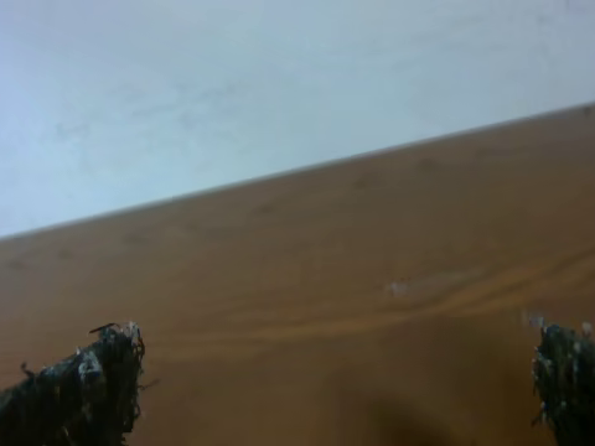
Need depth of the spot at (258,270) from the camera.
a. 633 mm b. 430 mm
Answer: b
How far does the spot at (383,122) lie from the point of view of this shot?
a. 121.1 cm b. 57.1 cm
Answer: b
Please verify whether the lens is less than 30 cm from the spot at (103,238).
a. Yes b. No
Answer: b
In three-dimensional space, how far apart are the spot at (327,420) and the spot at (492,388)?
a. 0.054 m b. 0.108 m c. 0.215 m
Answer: b
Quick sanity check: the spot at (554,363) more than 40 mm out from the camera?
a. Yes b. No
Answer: a
